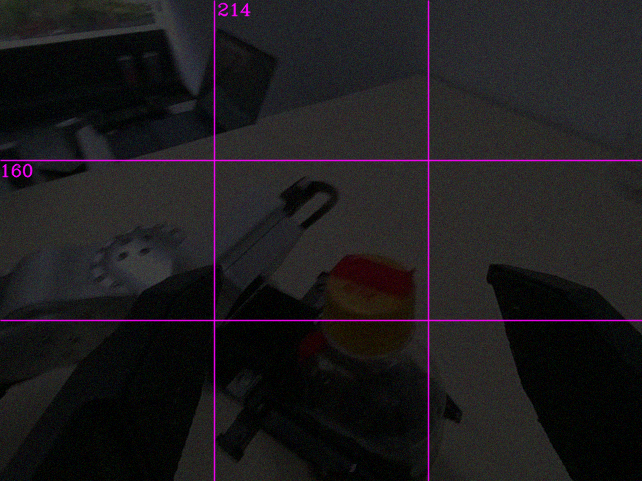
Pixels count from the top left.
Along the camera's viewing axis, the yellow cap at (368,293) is 4.6 inches out.
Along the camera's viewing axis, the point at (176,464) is 2.8 inches out.
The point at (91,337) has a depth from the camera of 8.1 inches.
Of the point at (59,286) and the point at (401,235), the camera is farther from the point at (401,235).
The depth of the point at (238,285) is 5.3 inches.
